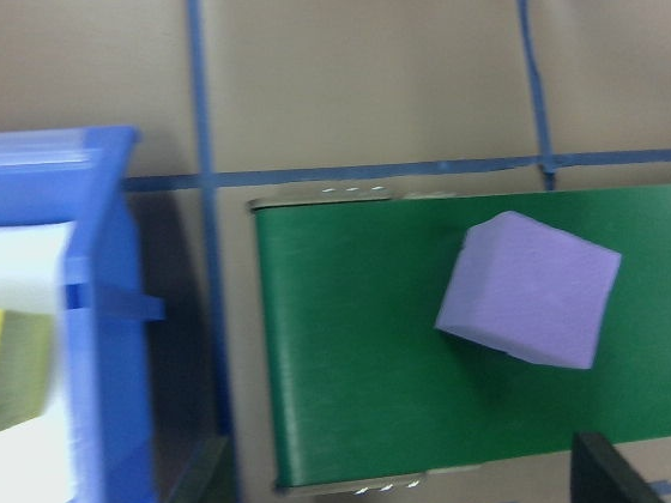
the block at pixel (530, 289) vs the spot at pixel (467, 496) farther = The spot at pixel (467, 496).
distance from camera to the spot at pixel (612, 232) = 324 millimetres.
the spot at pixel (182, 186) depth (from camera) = 380 millimetres.
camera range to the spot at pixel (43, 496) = 302 millimetres.
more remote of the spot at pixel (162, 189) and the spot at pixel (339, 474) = The spot at pixel (162, 189).
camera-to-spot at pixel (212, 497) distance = 123 millimetres.
